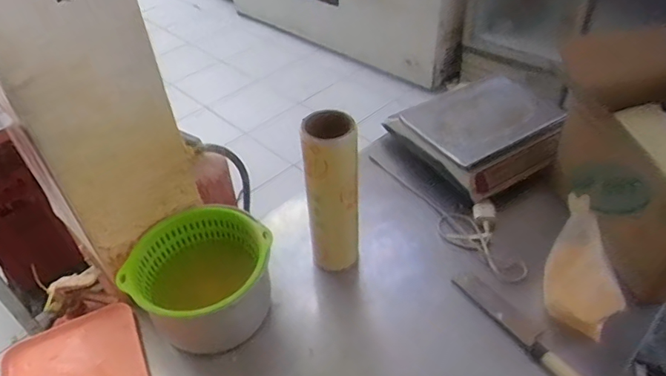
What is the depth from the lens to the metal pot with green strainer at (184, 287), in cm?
84.8
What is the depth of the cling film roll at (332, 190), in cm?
86.1
